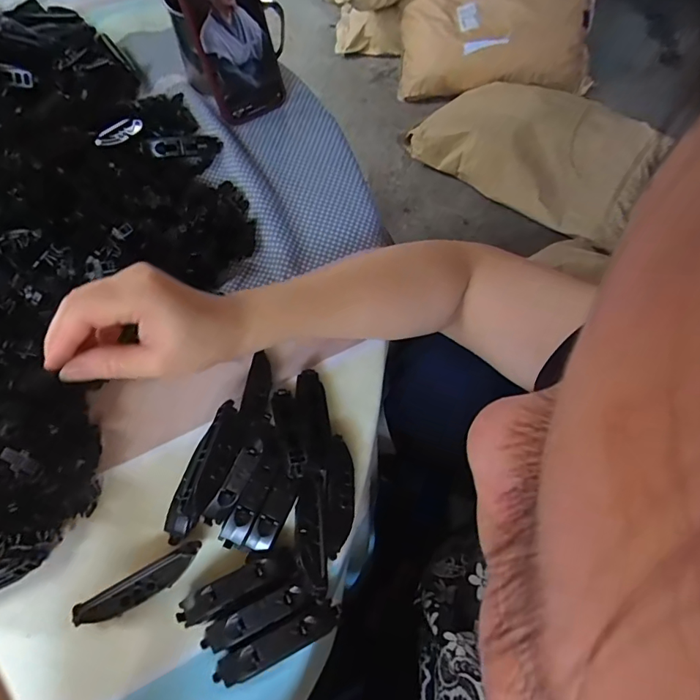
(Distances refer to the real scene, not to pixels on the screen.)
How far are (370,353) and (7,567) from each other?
0.936 ft

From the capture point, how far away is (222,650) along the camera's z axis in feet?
0.959

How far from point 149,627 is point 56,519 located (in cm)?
9.5

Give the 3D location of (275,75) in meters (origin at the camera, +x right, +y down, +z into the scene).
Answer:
(-0.080, -0.298, 0.522)

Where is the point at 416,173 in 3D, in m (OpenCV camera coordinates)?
(0.223, -0.592, 1.620)

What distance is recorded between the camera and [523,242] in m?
1.532

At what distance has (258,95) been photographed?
52.2 centimetres

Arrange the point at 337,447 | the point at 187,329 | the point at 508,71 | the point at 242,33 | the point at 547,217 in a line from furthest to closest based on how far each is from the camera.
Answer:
1. the point at 508,71
2. the point at 547,217
3. the point at 242,33
4. the point at 337,447
5. the point at 187,329

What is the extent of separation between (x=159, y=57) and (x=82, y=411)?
437mm

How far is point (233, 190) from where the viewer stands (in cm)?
47.2

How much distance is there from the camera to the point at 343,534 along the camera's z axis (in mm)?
319

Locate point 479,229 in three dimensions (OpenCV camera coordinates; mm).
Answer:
(426, -397, 1589)

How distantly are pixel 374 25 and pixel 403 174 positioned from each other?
0.765 m

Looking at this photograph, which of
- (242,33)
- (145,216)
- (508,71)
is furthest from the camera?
(508,71)

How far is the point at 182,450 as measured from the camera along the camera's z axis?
353mm

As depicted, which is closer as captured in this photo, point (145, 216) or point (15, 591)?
point (15, 591)

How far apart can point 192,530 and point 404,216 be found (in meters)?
1.400

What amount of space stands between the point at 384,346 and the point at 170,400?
0.571ft

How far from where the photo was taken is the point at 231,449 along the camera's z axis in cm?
32.7

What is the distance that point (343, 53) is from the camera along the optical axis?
2002 millimetres

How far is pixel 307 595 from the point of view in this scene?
298 millimetres

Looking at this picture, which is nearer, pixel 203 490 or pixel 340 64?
pixel 203 490

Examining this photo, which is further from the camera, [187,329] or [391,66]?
[391,66]
